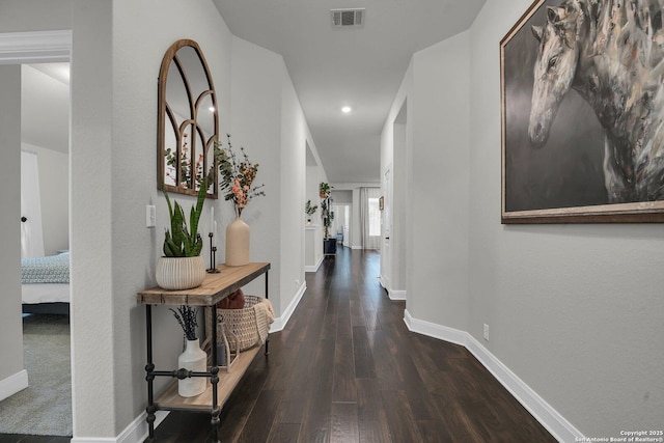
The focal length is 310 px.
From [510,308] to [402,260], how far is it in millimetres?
2274

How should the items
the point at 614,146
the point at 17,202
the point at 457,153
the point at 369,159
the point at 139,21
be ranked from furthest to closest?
the point at 369,159 > the point at 457,153 > the point at 17,202 > the point at 139,21 > the point at 614,146

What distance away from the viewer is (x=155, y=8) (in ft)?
5.50

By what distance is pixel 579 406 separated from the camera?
145 centimetres

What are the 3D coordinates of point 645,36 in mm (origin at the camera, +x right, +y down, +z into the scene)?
(1147, -675, 1121)

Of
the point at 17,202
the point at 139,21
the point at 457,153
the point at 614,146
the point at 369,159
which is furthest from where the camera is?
the point at 369,159

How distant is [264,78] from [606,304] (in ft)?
10.2

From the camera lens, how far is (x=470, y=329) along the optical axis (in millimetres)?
2688

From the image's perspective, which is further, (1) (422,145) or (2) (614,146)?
(1) (422,145)

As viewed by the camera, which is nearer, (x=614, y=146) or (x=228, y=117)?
(x=614, y=146)

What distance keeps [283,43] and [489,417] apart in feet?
11.2

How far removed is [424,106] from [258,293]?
2.46 metres

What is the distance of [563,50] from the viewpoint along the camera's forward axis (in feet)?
5.10

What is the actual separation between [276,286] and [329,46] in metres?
2.48

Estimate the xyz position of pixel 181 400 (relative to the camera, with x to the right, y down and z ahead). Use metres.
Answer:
(-0.77, 0.91, 1.56)

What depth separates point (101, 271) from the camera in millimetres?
1351

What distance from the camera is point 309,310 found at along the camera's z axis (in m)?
3.83

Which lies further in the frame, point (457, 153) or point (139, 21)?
point (457, 153)

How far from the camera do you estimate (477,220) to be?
2.59m

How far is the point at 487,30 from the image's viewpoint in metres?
2.43

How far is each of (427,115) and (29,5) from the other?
9.46ft

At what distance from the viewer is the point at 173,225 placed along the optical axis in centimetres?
154

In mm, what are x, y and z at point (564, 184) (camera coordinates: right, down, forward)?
(1174, -188, 1546)
